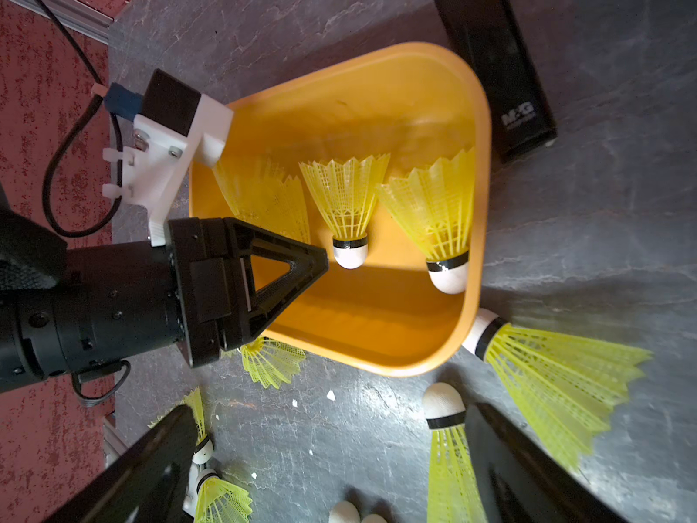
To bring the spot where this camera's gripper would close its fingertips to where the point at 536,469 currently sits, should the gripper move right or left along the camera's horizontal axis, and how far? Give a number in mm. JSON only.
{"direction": "right", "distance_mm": 49}

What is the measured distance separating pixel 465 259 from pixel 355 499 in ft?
0.721

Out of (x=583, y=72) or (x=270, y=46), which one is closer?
(x=583, y=72)

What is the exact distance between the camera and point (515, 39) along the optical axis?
14.6cm

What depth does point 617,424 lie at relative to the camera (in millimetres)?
169

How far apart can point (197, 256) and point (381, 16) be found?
0.218 m

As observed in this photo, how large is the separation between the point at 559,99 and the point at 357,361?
180mm

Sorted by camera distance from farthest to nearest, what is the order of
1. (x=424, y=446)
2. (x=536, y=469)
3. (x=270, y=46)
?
(x=270, y=46), (x=424, y=446), (x=536, y=469)

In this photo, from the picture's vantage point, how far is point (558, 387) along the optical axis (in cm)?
13.9

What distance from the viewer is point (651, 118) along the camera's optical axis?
15.4cm

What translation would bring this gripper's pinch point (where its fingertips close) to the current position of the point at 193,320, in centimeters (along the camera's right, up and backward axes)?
(-6.5, 2.4, -3.3)

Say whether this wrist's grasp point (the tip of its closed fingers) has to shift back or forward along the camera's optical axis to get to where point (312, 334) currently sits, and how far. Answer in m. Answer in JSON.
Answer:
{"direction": "forward", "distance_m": 0.106}

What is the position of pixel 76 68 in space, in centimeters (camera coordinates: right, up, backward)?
(-50.9, 33.6, -50.7)

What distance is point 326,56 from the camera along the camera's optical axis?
25.1cm

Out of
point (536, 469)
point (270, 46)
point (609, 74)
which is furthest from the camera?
point (270, 46)

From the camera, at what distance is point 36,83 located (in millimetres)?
463

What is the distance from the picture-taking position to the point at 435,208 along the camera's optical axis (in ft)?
0.532

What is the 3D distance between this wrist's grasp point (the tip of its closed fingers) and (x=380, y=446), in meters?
0.178

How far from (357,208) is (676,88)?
6.55 inches

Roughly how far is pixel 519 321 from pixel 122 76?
0.660m

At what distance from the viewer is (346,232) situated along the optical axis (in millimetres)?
216

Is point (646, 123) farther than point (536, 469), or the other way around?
point (646, 123)

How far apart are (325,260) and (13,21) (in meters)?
0.686

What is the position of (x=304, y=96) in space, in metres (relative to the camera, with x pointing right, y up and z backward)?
(-0.032, 0.107, -0.201)

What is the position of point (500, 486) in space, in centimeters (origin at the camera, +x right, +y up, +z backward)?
(4.0, -5.6, -8.2)

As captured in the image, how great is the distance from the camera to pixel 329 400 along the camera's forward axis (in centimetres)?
27.0

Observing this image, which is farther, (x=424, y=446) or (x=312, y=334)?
(x=424, y=446)
